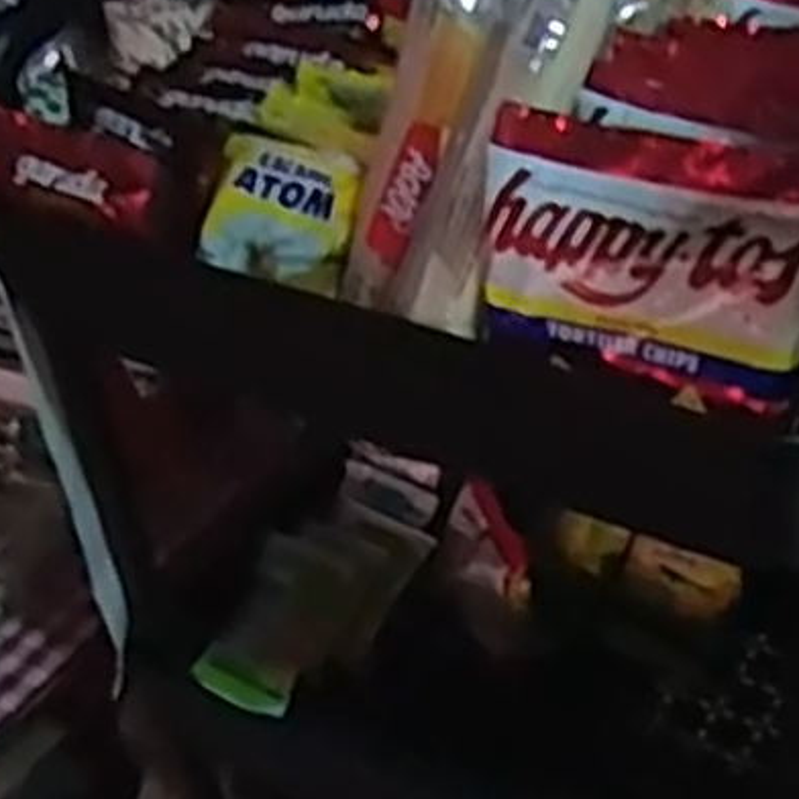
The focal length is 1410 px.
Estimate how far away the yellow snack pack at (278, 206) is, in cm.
58.4
